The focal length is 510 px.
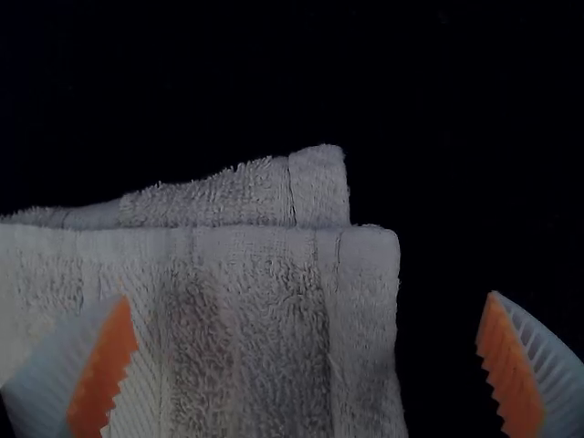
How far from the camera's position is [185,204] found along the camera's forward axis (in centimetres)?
15.1

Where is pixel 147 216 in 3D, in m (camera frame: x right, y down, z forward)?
(-0.046, -0.004, 0.149)

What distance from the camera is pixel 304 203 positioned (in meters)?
0.146

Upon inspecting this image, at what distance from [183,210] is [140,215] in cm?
1.4

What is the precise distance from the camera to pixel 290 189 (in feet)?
0.482

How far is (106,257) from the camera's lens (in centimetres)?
13.8

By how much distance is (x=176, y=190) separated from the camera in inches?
6.05

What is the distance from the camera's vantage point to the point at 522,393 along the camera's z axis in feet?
0.284

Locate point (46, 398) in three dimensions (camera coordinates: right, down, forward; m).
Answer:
(-0.048, 0.032, 0.079)

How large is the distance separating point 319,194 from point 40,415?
0.326 ft

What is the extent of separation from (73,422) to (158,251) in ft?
0.213

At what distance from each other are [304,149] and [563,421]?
4.21 inches

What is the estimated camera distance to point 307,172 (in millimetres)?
147

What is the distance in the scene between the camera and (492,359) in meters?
0.105

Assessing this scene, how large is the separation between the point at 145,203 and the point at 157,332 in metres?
0.043

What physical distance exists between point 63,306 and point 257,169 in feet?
0.247

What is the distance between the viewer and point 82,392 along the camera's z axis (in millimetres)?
85

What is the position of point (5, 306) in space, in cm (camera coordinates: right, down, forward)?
(-10.3, 2.7, 14.5)
